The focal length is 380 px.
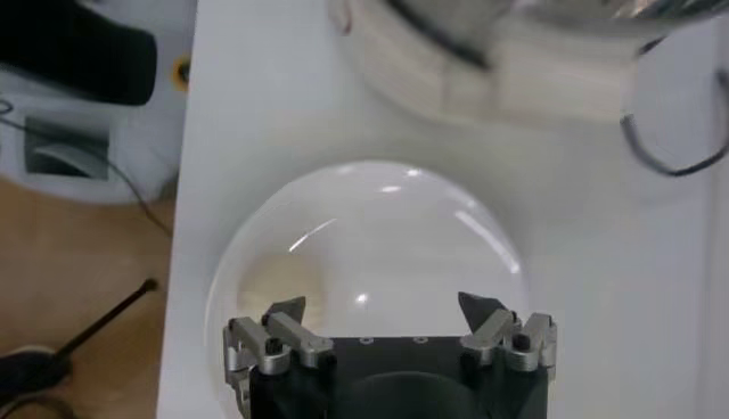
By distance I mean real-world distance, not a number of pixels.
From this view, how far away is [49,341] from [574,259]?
1.23 meters

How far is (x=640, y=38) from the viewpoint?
0.638ft

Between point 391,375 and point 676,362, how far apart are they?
460 millimetres

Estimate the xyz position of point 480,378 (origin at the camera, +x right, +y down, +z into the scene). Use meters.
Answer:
(0.043, 0.062, 0.143)

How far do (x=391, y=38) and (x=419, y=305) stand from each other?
24.7 cm

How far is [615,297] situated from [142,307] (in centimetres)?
105.8

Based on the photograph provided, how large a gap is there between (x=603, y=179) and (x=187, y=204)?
17.31 inches

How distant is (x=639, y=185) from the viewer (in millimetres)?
422

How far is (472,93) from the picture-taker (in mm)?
256

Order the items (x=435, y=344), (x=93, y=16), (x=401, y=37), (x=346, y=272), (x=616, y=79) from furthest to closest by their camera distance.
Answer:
(x=93, y=16)
(x=346, y=272)
(x=401, y=37)
(x=616, y=79)
(x=435, y=344)

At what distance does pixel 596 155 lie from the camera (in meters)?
0.41

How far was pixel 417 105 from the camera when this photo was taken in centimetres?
38.5

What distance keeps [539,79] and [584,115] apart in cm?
3.5

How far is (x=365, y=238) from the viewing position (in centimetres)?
37.0

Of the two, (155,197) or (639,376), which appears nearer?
(639,376)

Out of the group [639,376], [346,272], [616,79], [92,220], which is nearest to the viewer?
[616,79]

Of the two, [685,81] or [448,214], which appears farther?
[685,81]

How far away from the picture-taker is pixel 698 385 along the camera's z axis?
1.402ft

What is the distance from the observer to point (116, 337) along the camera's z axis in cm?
98.4

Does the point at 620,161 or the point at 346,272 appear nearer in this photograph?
the point at 346,272

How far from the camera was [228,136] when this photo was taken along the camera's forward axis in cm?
36.2

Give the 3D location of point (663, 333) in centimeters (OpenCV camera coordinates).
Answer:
(33.7, 13.3, 42.3)

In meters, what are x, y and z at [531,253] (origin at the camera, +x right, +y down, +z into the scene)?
(0.176, 0.040, 0.403)
